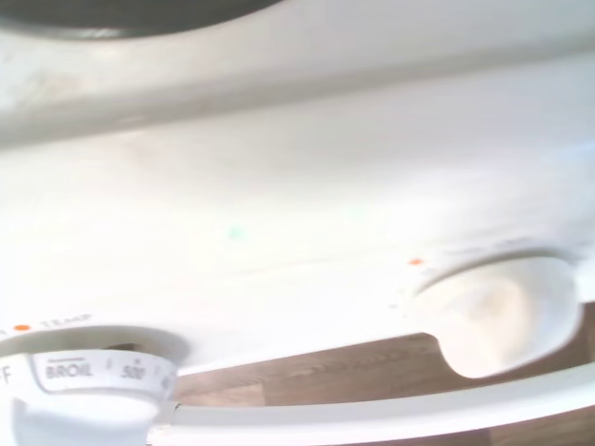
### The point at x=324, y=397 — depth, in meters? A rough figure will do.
Approximately 1.08 m.

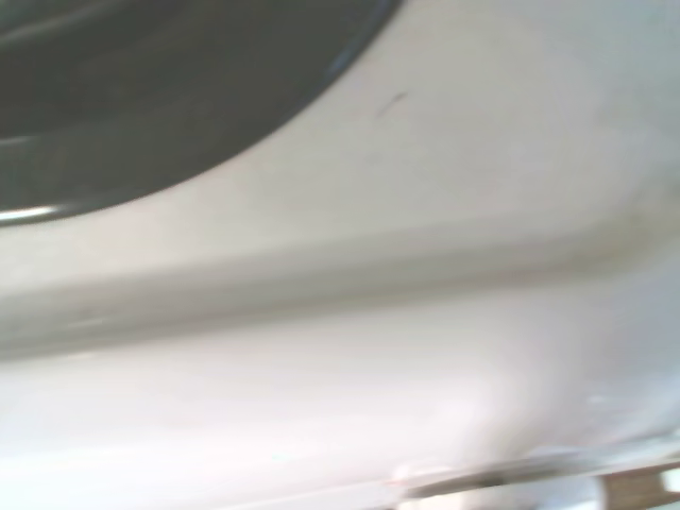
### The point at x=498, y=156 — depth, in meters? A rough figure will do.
Approximately 0.11 m.

